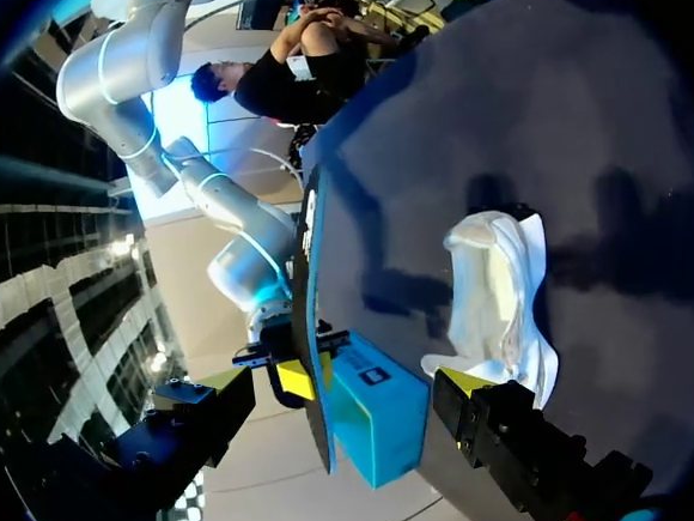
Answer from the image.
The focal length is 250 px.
farther of point (169, 286) and point (433, 367): point (169, 286)
point (229, 364) depth estimate (inches): 89
estimated depth of point (315, 388) (inches): 6
